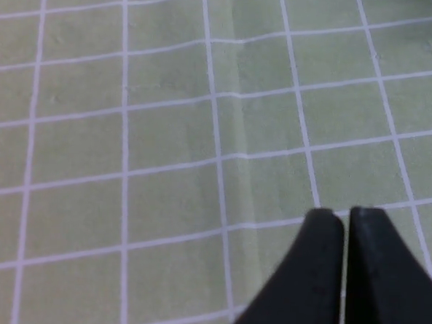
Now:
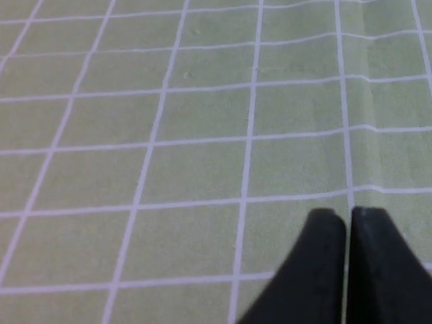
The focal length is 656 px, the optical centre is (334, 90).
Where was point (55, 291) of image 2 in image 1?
out of view
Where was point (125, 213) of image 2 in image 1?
[12, 271]
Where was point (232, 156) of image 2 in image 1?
[109, 197]
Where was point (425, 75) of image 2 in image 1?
[293, 87]
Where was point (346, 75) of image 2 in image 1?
[217, 93]
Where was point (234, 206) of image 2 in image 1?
[116, 254]
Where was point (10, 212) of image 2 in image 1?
out of view
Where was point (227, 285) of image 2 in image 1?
out of view
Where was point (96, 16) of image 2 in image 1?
out of view
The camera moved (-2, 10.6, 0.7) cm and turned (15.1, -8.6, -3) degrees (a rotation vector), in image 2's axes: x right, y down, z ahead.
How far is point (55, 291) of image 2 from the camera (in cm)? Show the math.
Same point in image 1: out of view, so can't triangulate
Depth by eye ≈ 26.7 cm
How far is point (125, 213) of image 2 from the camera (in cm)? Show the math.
Same point in image 1: (12, 271)
Lens distortion: small
Without the rotation = (12, 271) rotated by (-15.1, 8.6, 3) degrees = (86, 441)
Parallax in y = 441 - 213 = 228 px
Pixels from centre = 441 - 90 = 351 px
Depth = (focal length * move down - pixels from centre * move ahead) / parallax = (656 * 10.6 - 351 * 0.7) / 228 = (6953.6 - 245.7) / 228 = 6707.9 / 228 = 29.4 cm
